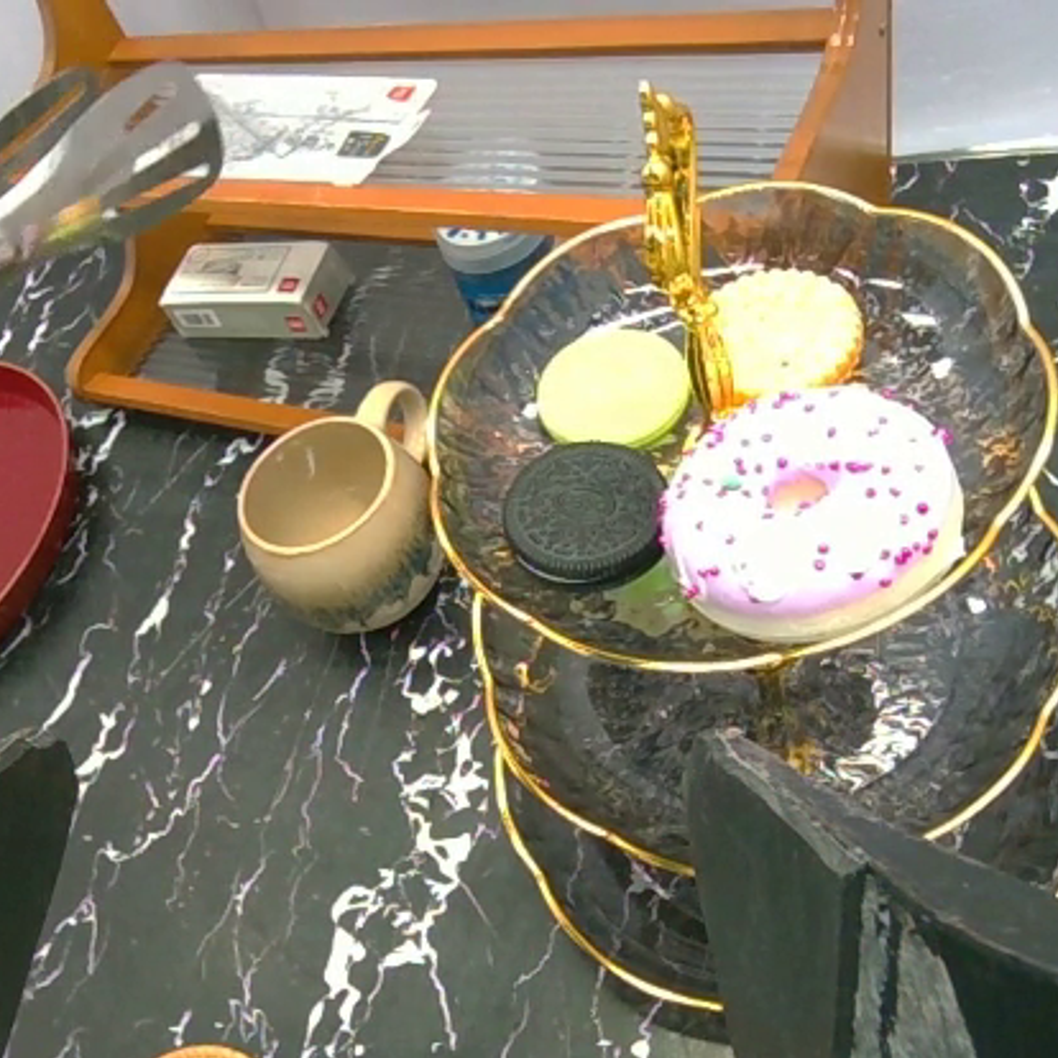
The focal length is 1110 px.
Q1. Sweeping the pink donut closer to the tan mug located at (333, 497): fingers go on which side of the pink donut, right or left, in the camera view?
A1. right

Q2. Which side of the image centre has room free of the pink donut, right or left?
A2. left

Q3. Is the sign of range_to(the pink donut) minus range_to(the tan mug) positive or negative?
A3. negative

Q4. If depth keying removed only the more distant of the tan mug and the pink donut, would the pink donut disappear from the picture?
A4. no

Q5. Suppose the tan mug gets nudged to the right in the picture; would it end up more centred?
A5. yes

